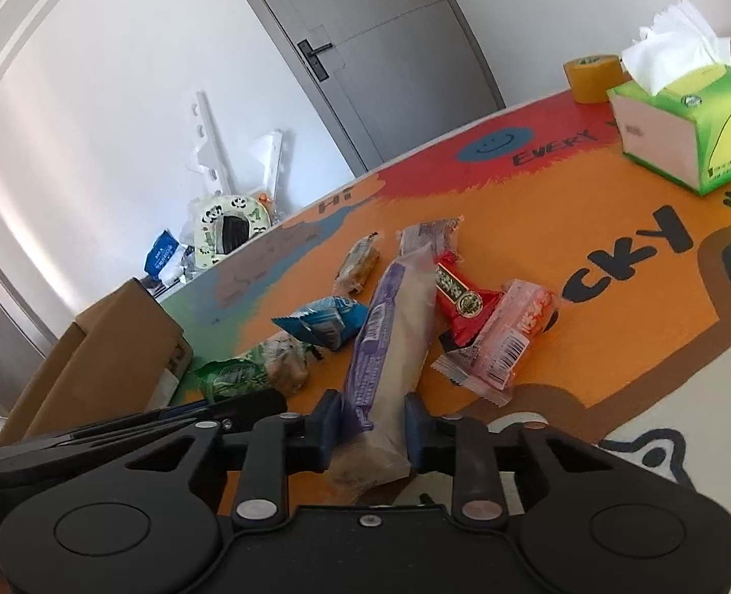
<question>So how far away from us is the point at [115, 191] in this picture? Roughly is fine.</question>
<answer>about 6 feet</answer>
<question>What's the length of the vector from the point at [342, 181] to the point at [311, 451]? Roughly is fine.</question>
<answer>about 6 feet</answer>
<question>If I'm looking through this camera, how far away is the point at [140, 104]? Roughly is fine.</question>
<answer>about 5 feet</answer>
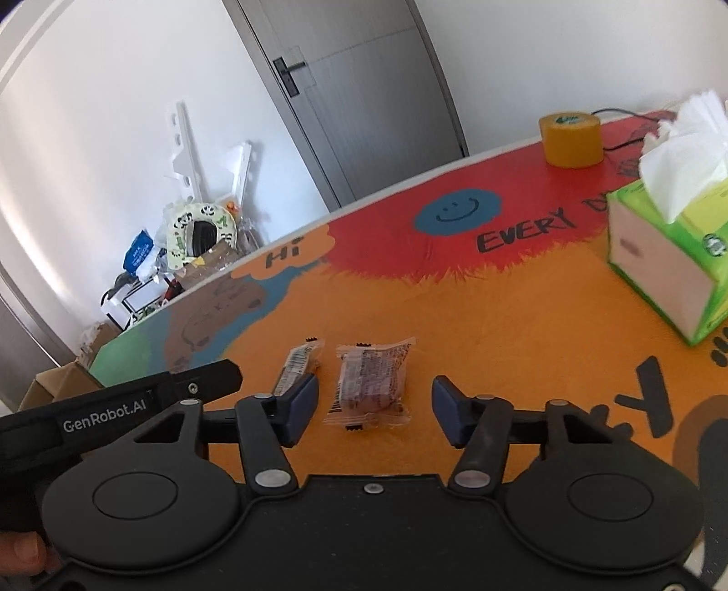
<question>So how far away from us is the point at [351, 179] in this picture? Roughly is fine.</question>
<answer>about 6 feet</answer>
<question>What's the length of the vector from the point at [302, 17] to the point at [208, 227]? Roughly is fine.</question>
<answer>about 4 feet</answer>
<question>If I'm looking through this camera, how far away is the point at [287, 184]? Roughly is fine.</question>
<answer>about 6 feet</answer>
